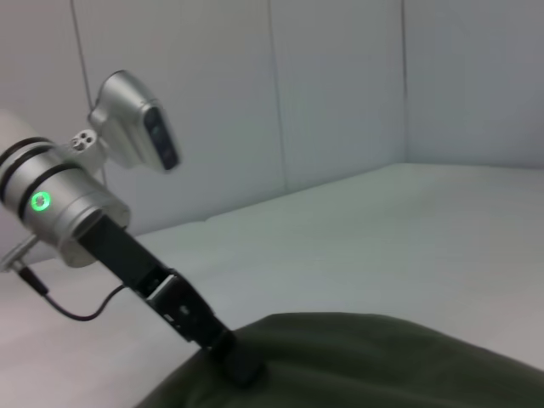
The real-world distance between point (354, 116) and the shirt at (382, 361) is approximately 0.867 meters.
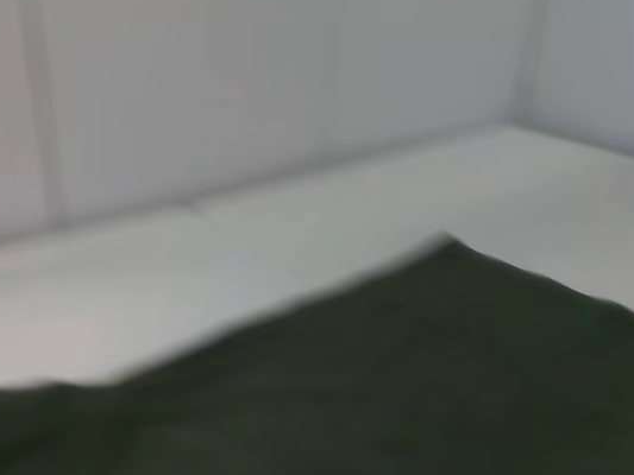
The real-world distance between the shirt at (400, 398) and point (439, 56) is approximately 0.652 meters.
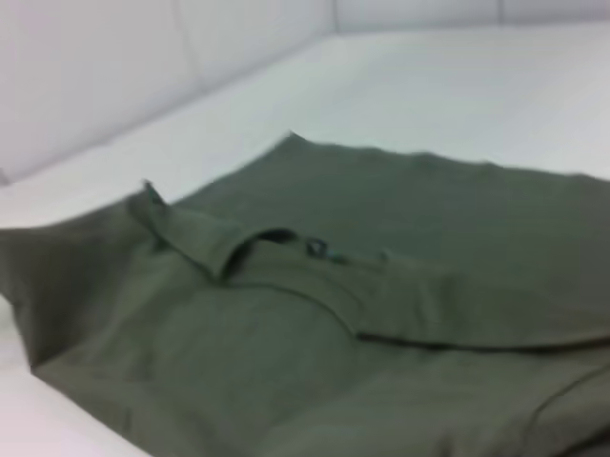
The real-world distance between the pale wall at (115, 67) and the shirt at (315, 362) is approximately 0.751 meters.
